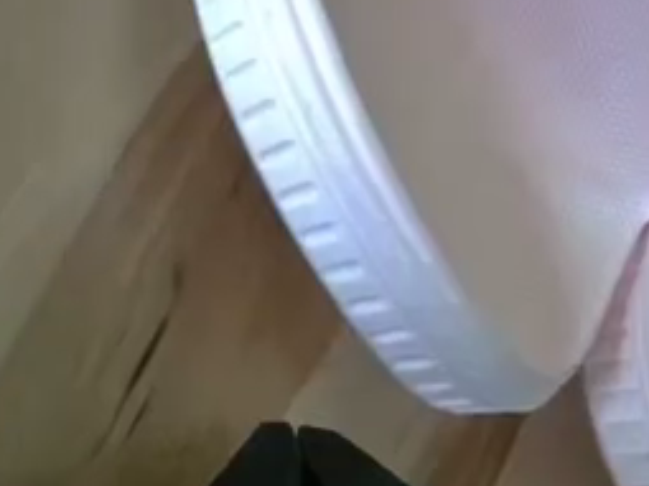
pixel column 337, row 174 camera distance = 0.089m
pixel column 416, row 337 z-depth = 0.099m
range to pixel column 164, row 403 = 0.102m
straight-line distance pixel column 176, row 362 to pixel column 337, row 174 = 0.034m
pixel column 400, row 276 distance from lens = 0.094m
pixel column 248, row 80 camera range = 0.090m
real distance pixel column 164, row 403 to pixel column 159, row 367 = 0.005m
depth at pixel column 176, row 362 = 0.104m
